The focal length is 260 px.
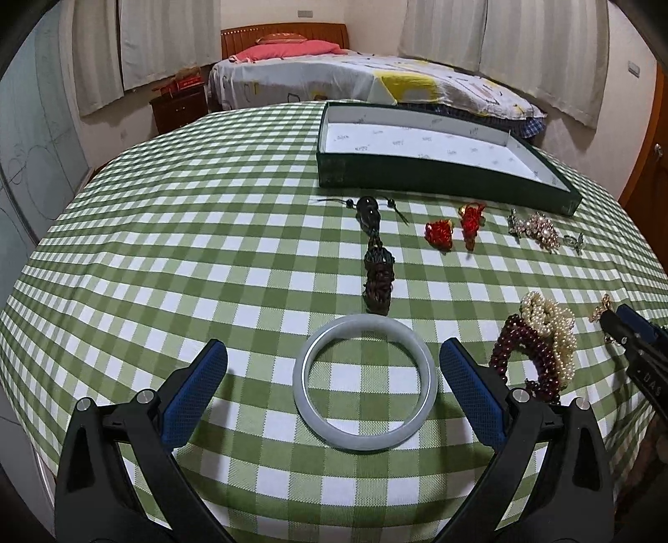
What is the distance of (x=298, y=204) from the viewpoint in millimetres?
210

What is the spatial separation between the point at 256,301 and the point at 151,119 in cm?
251.6

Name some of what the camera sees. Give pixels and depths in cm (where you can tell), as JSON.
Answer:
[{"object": "worktop", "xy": [188, 234], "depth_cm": 18.7}, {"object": "green tray", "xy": [443, 177], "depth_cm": 20.9}, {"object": "pale bangle", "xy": [365, 382]}]

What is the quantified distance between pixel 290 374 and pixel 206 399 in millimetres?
46

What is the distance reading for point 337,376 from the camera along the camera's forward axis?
11.9 centimetres

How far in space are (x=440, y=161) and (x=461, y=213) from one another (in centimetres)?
4.9

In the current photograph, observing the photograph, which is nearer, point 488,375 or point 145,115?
point 488,375

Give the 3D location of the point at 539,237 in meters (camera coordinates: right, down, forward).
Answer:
(0.194, -0.030, 0.185)

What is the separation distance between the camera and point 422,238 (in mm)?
183

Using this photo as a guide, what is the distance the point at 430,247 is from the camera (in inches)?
7.00

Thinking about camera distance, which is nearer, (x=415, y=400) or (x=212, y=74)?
(x=415, y=400)

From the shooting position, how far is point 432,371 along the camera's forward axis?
113mm

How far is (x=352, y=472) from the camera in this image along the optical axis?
8.7cm

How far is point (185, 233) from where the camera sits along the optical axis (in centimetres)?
18.7

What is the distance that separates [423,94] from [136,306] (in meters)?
0.752

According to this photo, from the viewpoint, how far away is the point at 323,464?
89 millimetres

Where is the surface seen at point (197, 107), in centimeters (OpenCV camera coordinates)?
(-108.6, -129.5, 153.8)

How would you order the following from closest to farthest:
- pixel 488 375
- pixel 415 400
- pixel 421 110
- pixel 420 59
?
pixel 488 375 < pixel 415 400 < pixel 421 110 < pixel 420 59
